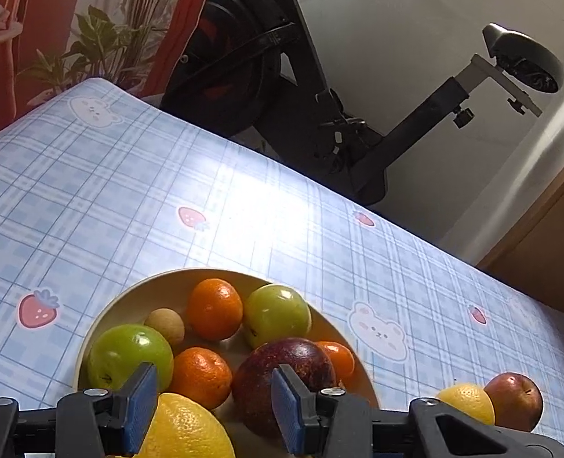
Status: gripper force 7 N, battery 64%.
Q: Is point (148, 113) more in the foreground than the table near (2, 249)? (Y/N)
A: N
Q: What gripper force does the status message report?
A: 7 N
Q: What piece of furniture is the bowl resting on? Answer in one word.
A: Table
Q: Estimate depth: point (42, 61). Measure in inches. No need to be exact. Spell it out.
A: twenty-nine inches
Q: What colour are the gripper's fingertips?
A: Blue
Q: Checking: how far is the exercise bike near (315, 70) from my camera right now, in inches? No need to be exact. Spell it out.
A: forty-three inches
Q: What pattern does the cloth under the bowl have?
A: It has a checked pattern with strawberries and white cartoon animal faces.
